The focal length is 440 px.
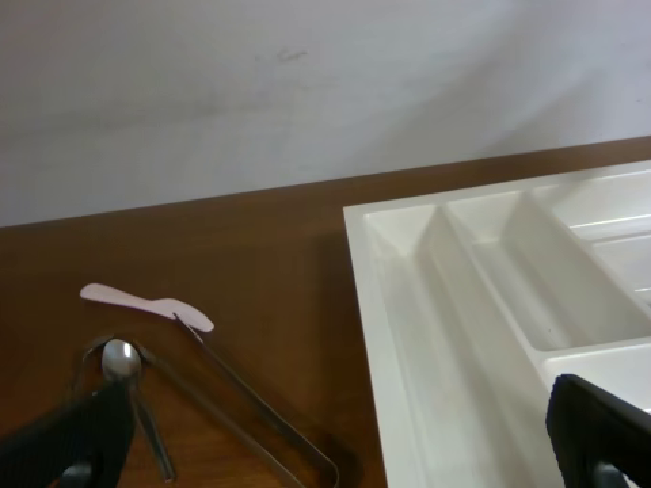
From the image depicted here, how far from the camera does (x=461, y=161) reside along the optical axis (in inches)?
23.89

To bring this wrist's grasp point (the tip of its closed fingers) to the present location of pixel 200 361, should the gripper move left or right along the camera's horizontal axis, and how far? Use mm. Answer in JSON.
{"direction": "left", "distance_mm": 104}

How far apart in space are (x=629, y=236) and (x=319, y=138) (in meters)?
0.388

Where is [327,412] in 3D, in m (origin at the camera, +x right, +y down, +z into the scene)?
(0.002, 0.115, 0.299)

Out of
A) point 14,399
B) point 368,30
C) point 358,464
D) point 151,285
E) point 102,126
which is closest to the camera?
point 358,464

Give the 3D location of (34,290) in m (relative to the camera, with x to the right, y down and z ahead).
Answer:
(-0.322, 0.052, 0.497)

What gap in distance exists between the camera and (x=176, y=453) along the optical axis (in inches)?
11.48

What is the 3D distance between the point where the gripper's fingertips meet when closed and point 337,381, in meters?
0.235

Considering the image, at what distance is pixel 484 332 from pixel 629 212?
9.40 inches

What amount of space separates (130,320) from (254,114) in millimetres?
304

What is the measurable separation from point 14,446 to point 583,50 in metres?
0.662

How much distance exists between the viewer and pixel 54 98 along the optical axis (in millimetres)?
575

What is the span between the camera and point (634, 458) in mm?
67

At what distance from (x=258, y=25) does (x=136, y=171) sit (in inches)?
10.21

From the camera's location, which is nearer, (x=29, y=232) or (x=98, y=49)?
(x=98, y=49)

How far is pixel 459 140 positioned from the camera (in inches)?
23.53

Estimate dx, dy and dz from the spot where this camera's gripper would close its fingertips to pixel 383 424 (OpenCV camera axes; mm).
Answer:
(27, 60, 131)

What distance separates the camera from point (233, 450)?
28.6 centimetres

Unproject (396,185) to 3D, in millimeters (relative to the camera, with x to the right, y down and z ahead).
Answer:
(95, -78, 581)

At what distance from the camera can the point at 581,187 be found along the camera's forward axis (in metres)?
0.408

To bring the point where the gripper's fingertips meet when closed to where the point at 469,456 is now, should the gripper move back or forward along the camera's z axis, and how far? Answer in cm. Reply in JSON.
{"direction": "forward", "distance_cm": 15.9}

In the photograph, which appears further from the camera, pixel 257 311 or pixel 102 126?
pixel 102 126

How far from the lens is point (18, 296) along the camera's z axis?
1.623 feet

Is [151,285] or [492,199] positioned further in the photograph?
[151,285]

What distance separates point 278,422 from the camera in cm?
29.8

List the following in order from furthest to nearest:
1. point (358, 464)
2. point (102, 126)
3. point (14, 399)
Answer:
1. point (102, 126)
2. point (14, 399)
3. point (358, 464)

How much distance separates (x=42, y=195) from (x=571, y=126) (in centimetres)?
74.8
